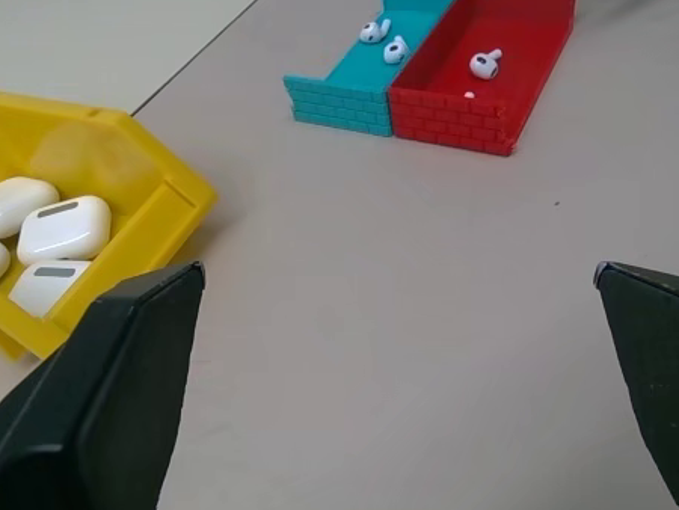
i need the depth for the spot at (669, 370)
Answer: 0.082 metres
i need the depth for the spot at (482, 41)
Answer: 0.401 metres
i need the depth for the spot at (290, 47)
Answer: 0.450 metres
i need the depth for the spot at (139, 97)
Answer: 0.445 metres
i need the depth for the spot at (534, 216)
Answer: 0.292 metres
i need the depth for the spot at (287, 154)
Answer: 0.363 metres
